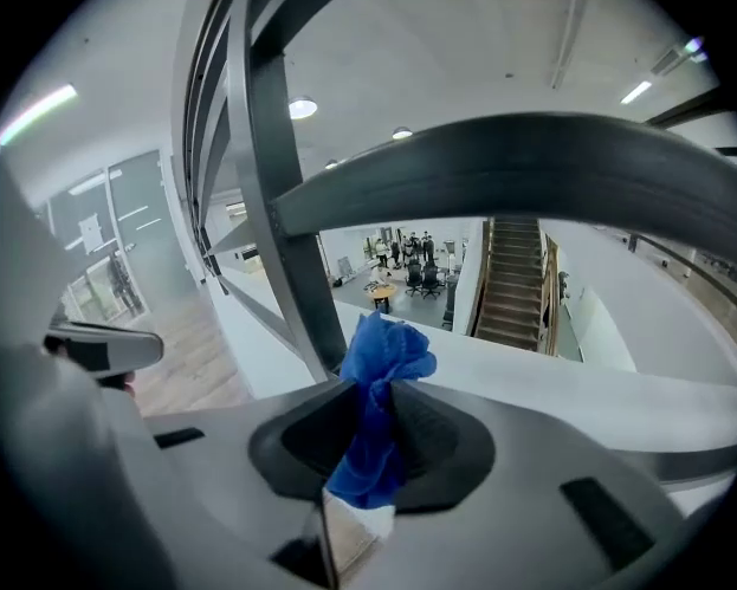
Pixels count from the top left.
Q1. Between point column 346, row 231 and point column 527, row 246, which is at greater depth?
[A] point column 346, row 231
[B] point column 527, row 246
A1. A

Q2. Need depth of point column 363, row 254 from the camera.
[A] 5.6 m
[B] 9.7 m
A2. B

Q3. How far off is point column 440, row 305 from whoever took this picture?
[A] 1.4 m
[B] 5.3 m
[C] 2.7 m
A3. B

